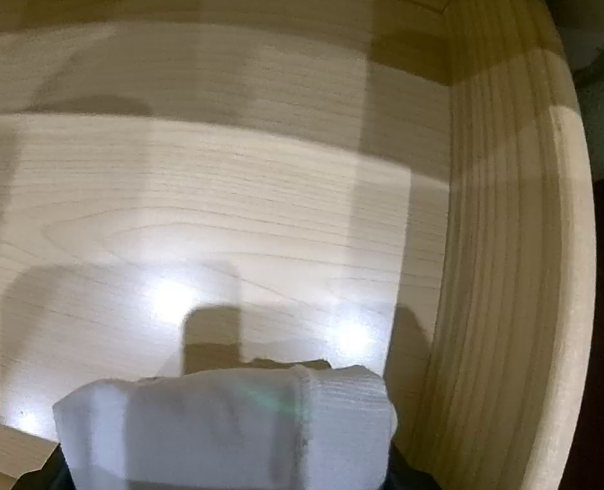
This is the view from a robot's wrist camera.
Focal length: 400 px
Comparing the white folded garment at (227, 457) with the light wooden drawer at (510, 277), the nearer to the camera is the white folded garment.
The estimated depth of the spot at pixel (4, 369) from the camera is 12.2 cm.
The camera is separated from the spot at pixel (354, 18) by 18.2 cm.
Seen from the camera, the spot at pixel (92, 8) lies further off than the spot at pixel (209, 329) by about 2.3 cm.
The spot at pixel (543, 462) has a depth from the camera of 7.6 cm.
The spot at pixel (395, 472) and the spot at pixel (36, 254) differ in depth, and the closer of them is the spot at pixel (395, 472).
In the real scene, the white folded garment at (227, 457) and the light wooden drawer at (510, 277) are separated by 9.7 cm, point to point.
